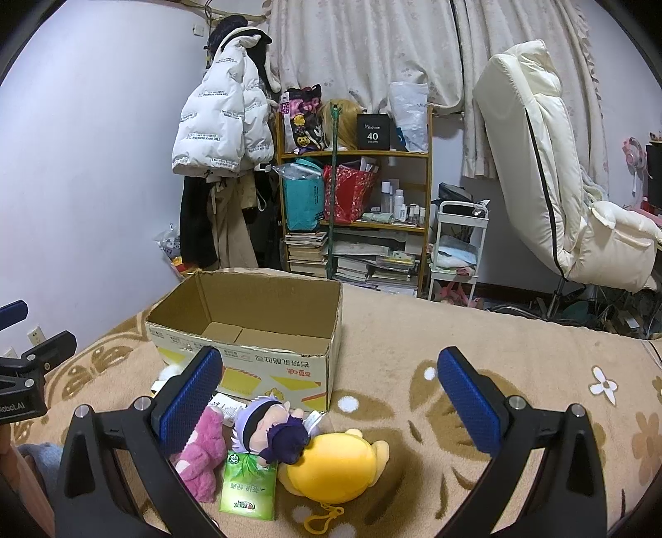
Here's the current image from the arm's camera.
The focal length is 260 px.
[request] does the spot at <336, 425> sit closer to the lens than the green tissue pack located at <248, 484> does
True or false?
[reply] false
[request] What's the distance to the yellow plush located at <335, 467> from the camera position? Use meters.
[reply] 0.187 m
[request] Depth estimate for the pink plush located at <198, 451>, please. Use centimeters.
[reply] 18.1 cm
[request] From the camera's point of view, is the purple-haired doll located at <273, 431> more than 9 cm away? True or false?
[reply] true
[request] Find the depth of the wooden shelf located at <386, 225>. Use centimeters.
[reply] 109.7 cm
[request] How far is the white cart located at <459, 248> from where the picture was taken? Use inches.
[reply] 38.5 in
